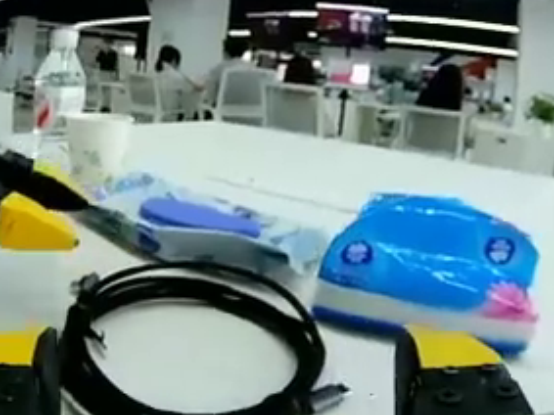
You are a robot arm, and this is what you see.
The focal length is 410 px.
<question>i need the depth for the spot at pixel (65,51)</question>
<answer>0.395 m</answer>
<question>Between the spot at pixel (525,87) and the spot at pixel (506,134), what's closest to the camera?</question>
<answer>the spot at pixel (506,134)</answer>
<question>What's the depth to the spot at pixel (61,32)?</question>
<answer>0.389 m</answer>
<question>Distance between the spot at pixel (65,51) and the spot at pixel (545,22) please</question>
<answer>6.102 m</answer>
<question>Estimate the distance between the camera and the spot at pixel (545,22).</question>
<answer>4.444 m</answer>
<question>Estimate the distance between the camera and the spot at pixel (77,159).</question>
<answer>0.381 m</answer>
